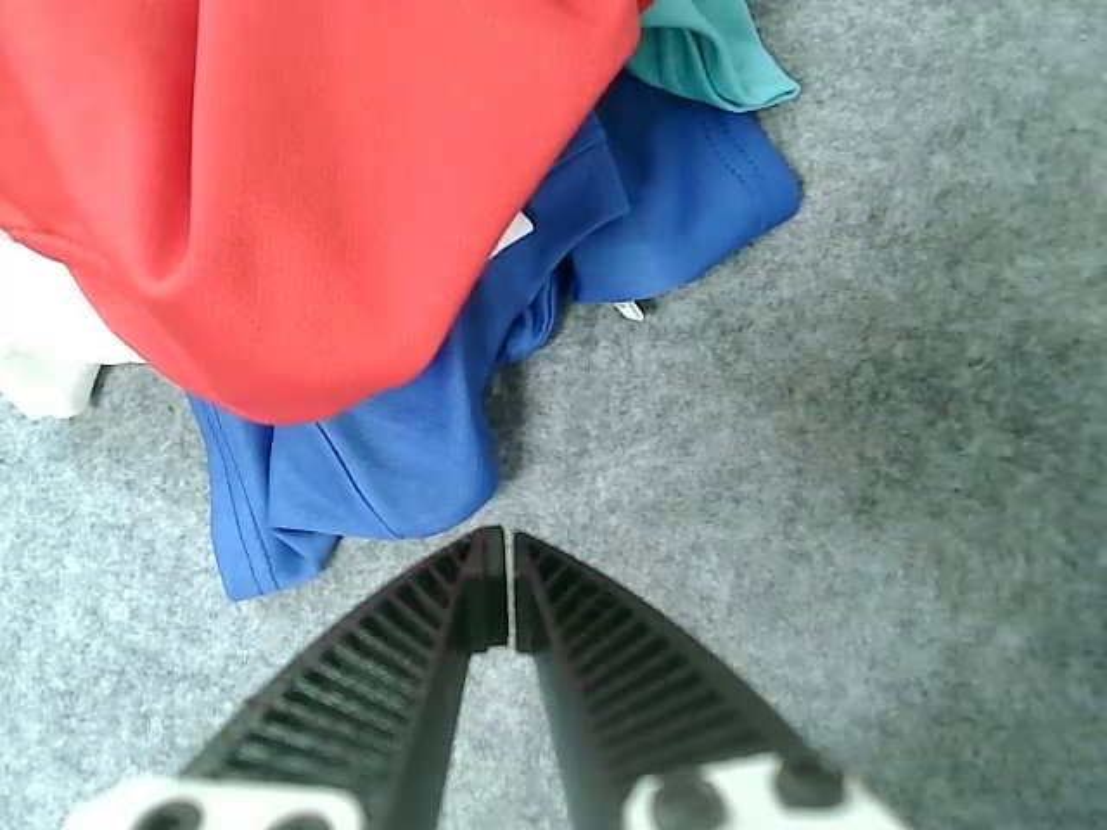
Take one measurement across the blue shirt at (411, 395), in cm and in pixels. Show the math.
Physical size ~ 21.6 cm
Edge pixels: (213, 544), (763, 133)
Size in pixels = sqrt((763 - 213)**2 + (544 - 133)**2) = 687 px
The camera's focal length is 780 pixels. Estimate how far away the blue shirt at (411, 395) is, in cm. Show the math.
Distance from the camera = focal length * physical size / size in pixels = 780 * 21.6 / 687 = 24.5 cm
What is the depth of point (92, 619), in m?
0.28
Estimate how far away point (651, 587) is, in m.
0.24
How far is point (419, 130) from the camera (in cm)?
13.3
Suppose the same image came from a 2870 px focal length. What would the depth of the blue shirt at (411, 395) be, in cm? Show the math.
Distance from the camera = focal length * physical size / size in pixels = 2870 * 21.6 / 687 = 90.2 cm
